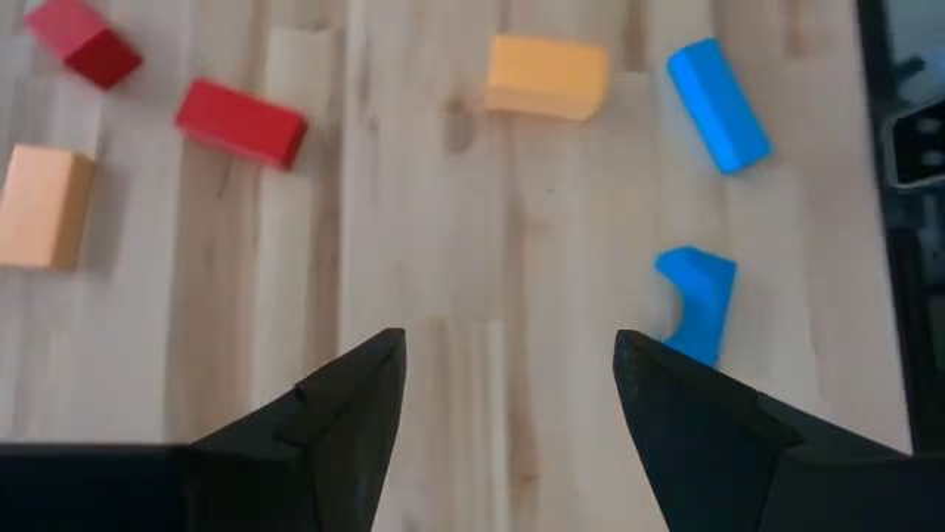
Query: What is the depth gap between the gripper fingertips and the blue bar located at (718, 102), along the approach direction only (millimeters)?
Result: 185
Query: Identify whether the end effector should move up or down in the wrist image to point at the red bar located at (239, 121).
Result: up
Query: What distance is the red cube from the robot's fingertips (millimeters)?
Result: 272
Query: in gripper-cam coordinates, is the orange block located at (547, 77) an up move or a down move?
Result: up
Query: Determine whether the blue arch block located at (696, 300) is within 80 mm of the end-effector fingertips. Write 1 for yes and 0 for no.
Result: 0
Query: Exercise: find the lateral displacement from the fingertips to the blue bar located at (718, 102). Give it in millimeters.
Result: 125 right
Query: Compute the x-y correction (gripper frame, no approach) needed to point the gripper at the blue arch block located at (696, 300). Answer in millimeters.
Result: 105 right and 45 down
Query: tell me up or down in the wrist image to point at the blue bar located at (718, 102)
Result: up
